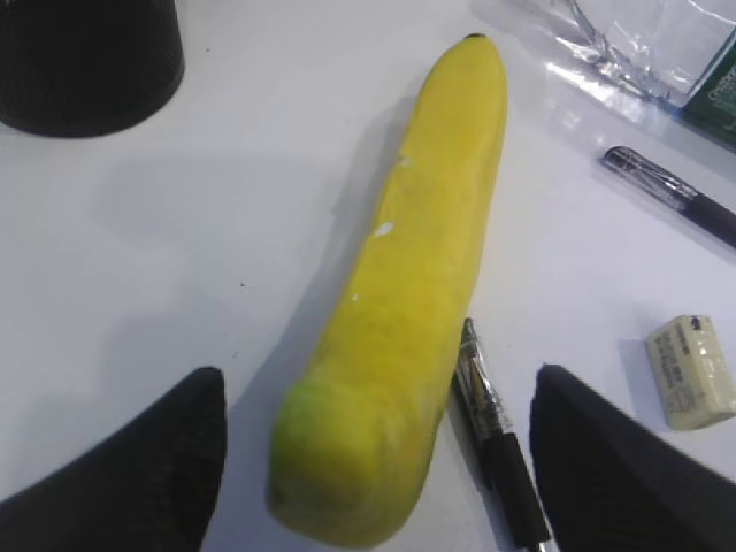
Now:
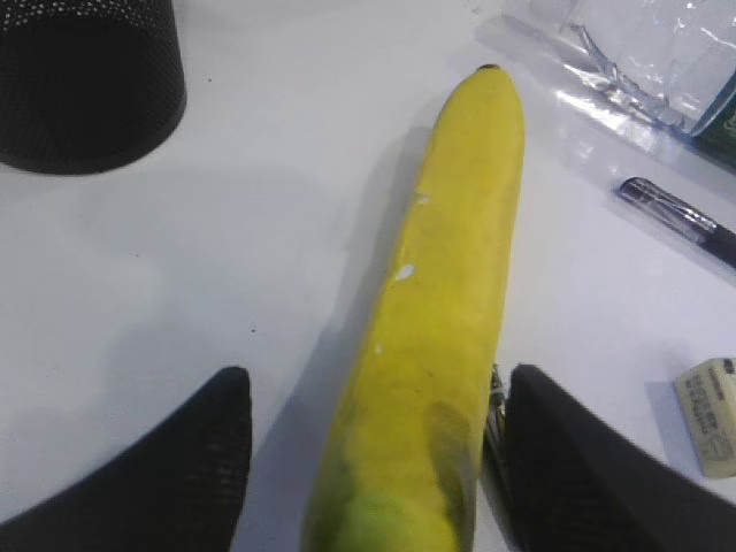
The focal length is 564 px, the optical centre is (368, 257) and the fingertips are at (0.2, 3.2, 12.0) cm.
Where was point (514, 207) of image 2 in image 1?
[494, 169]
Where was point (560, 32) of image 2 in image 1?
[552, 5]
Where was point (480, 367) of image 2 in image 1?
[451, 314]
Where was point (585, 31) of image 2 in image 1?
[576, 4]
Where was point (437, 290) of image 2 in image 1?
[414, 245]
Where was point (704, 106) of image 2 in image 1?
[693, 78]
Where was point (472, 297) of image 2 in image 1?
[447, 251]
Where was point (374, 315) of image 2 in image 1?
[353, 268]
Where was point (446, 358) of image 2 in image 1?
[418, 305]
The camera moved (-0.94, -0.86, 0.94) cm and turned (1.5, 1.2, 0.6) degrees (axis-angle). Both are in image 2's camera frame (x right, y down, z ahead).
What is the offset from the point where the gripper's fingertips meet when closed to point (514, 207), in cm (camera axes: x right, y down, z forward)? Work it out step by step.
Match in image 1: (494, 169)
Lens distortion: small
Corrected for the turn = (494, 169) rotated by (-1.5, -1.2, -0.6) degrees = (480, 183)
Shift in x = 480 − 514 = -34 px
Pixels from centre = 480 − 368 = 112 px
Depth = (focal length × move right − pixels from centre × move ahead) / shift = (564 × (-0.94) − 112 × 0.94) / (-34) = (-530.16 − 105.28) / (-34) = -635.44 / (-34) = 18.7 cm
Right of the camera = (x − centre x) × depth / focal length = (514 − 368) × 18.7 / 564 = 4.8 cm
Down from the camera = (y − centre y) × depth / focal length = (207 − 257) × 18.7 / 564 = -1.7 cm
From the fingertips = (right, down, depth) − fingertips = (4.8, -1.7, 18.7) − (0.2, 3.2, 12.0) = (4.6, -4.9, 6.7) cm
Would closing now pinch that exact spot? no
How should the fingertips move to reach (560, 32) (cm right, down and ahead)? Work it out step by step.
Match in image 1: (552, 5)
Lens distortion: small
Corrected for the turn = (552, 5) rotated by (-1.5, -1.2, -0.6) degrees = (535, 22)
Shift in x = 535 − 560 = -25 px
Pixels from centre = 535 − 368 = 167 px
Depth = (focal length × move right − pixels from centre × move ahead) / shift = (564 × (-0.94) − 167 × 0.94) / (-25) = (-530.16 − 156.98) / (-25) = -687.14 / (-25) = 27.5 cm
Right of the camera ≈ 9.3 cm
Down from the camera ≈ -10.8 cm
From the fingertips = (right, down, depth) − fingertips = (9.3, -10.8, 27.5) − (0.2, 3.2, 12.0) = (9.1, -14.0, 15.5) cm
Would closing now pinch that exact spot? no
